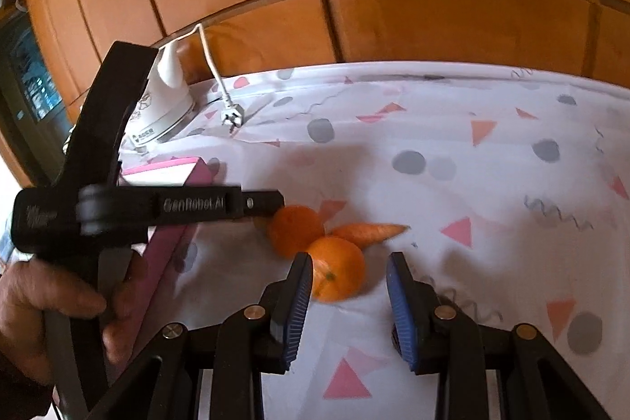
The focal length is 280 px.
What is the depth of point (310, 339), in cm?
14.9
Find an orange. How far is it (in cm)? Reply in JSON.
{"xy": [338, 262], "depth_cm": 15.2}
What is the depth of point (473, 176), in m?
0.22
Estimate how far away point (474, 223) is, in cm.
19.0
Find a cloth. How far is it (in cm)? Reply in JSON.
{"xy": [557, 203], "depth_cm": 18.3}
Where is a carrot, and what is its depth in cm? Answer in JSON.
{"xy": [361, 233], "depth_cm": 19.2}
